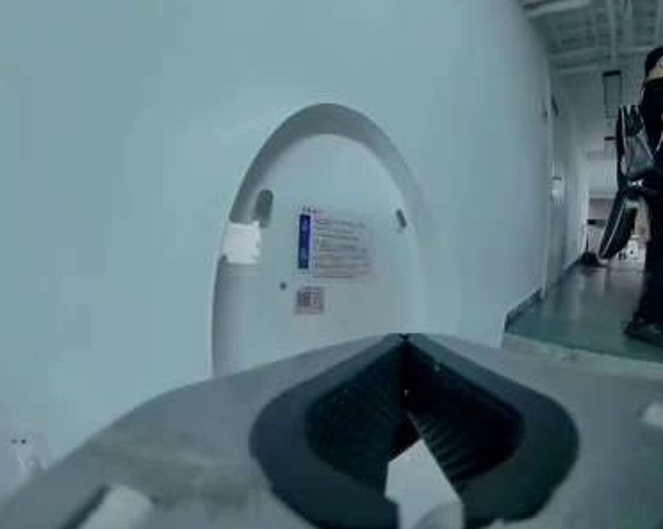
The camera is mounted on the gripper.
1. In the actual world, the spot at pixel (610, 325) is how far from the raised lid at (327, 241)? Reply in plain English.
I'd say 1.768 m.
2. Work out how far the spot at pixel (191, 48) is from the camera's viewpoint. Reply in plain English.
Roughly 0.301 m from the viewpoint.
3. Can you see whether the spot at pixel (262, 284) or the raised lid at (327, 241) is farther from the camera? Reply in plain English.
The more distant is the raised lid at (327, 241).
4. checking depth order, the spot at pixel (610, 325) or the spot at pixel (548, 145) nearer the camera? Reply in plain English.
The spot at pixel (610, 325) is nearer.
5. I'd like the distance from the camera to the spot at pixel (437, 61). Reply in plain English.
0.605 m, roughly.
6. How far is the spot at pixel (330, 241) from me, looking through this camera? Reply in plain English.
Roughly 0.418 m.
